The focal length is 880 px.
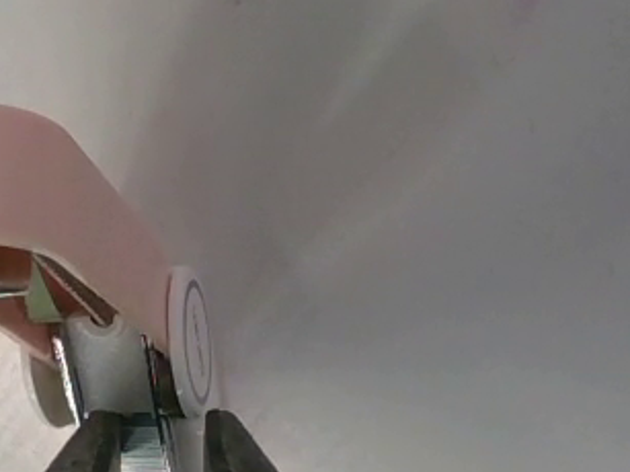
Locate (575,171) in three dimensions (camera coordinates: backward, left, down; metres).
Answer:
(-0.152, -0.041, -0.010)

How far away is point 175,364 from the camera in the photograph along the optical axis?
135 mm

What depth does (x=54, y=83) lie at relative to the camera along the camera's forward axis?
0.498ft

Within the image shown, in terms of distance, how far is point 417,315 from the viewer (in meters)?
0.158

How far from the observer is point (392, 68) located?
0.492 feet

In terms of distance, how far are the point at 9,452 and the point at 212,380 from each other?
0.047m

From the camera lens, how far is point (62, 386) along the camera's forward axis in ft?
0.462

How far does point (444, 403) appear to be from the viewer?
0.161 m

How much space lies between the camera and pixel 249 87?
5.95 inches

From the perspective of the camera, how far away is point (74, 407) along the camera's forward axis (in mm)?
138

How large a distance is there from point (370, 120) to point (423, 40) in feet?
0.048

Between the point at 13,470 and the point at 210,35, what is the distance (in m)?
0.092

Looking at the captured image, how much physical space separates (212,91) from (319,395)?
57mm

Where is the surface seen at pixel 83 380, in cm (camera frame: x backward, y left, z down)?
(-13.9, 3.8, 2.3)

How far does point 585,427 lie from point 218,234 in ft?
0.238

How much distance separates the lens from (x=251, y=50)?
0.150 meters

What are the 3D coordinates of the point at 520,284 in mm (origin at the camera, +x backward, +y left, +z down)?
(-156, -34, 9)

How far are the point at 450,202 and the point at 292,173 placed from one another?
2.7 centimetres
